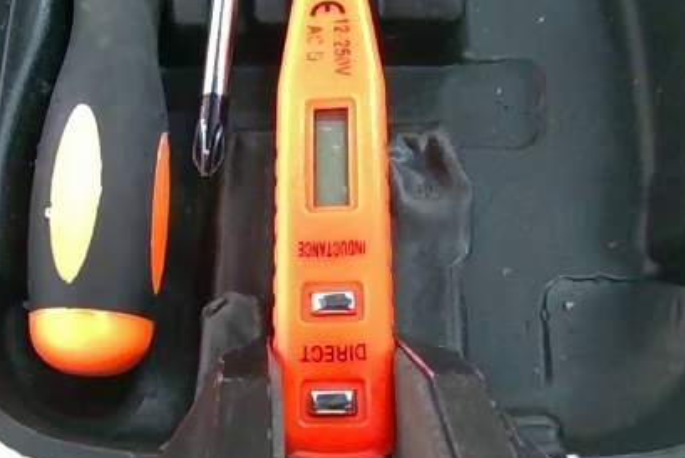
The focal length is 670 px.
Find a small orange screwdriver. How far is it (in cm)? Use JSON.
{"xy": [322, 202], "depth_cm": 9.3}
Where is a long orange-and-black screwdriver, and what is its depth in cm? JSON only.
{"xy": [94, 185], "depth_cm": 11.4}
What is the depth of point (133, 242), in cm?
11.5
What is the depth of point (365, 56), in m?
0.10
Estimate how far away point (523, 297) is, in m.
0.12
